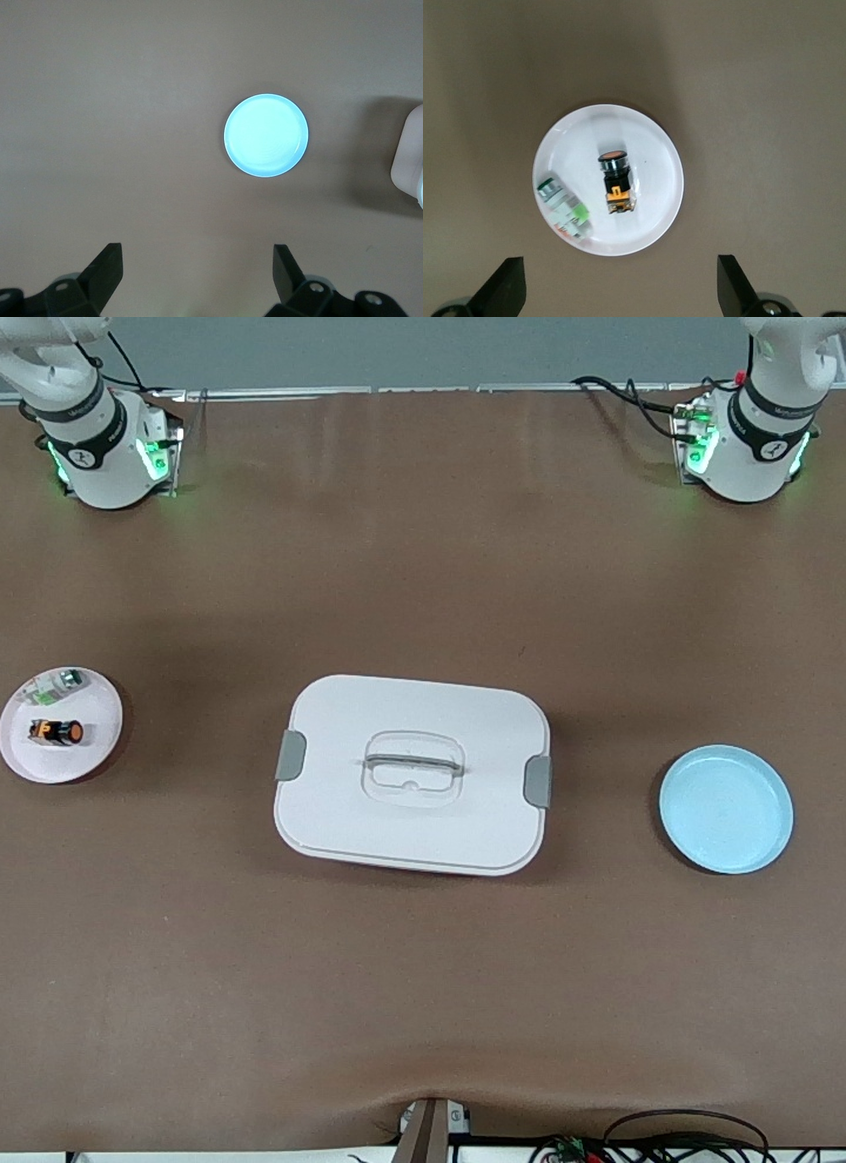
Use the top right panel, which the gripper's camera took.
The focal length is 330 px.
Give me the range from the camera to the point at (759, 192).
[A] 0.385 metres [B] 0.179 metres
[A] 0.385 metres
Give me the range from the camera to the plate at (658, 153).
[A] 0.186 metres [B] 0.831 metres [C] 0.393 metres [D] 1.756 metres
[C] 0.393 metres
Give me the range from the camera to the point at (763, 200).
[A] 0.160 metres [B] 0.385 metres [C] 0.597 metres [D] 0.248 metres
[B] 0.385 metres
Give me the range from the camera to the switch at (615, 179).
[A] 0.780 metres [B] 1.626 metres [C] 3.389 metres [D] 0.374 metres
[D] 0.374 metres
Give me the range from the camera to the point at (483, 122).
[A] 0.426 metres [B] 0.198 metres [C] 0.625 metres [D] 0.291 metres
[A] 0.426 metres
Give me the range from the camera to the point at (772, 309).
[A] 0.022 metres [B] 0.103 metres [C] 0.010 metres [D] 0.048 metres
[B] 0.103 metres
